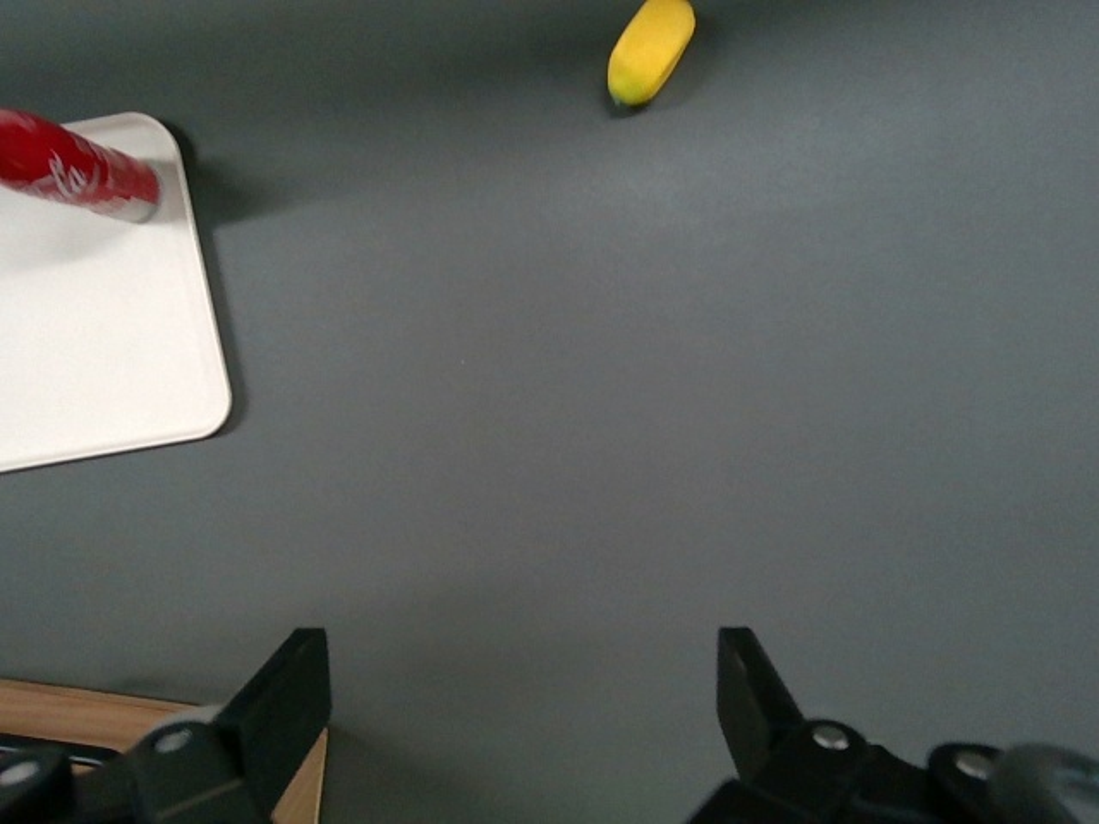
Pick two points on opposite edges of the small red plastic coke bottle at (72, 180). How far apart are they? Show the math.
True span ≈ 4.5 cm
Opposite edges: (66, 203), (84, 140)
Span in the image = √((84 - 66)² + (203 - 140)²) = 66 px
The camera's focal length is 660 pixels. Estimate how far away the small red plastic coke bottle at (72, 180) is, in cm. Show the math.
Depth = focal length × true span / span in the image = 660 × 4.5 / 66 = 45.0 cm
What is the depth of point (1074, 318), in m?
0.543
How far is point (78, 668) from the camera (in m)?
0.574
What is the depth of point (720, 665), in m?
0.133
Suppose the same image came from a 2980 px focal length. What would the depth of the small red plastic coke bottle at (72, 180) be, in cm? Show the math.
Depth = focal length × true span / span in the image = 2980 × 4.5 / 66 = 203.2 cm
